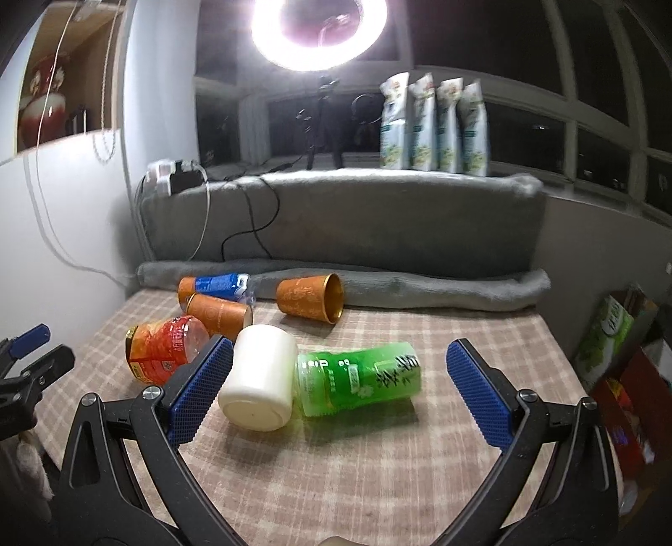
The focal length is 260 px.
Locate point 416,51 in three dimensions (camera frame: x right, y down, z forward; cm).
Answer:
(34.7, -94.5, 81.3)

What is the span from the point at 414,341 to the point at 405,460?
173 mm

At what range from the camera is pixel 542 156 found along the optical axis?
35.62 inches

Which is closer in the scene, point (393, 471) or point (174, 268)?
point (393, 471)

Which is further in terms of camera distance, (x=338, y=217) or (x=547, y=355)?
(x=338, y=217)

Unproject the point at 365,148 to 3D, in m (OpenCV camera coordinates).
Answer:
(0.129, -0.545, 1.113)

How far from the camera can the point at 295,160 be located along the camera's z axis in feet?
3.770

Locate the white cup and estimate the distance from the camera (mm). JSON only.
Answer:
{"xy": [261, 378], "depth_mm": 208}

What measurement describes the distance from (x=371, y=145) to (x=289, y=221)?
0.862 m

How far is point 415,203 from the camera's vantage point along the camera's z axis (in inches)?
15.01

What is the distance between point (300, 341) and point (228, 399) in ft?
0.520

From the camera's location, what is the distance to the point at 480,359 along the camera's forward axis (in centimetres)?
8.8

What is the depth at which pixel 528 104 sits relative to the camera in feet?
2.585

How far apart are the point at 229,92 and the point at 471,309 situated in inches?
45.09

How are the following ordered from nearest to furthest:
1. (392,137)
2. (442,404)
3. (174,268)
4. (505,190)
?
(442,404), (505,190), (174,268), (392,137)

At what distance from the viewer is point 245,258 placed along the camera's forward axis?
47.8 cm

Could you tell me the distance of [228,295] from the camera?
36.8 cm

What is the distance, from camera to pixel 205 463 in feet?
0.564
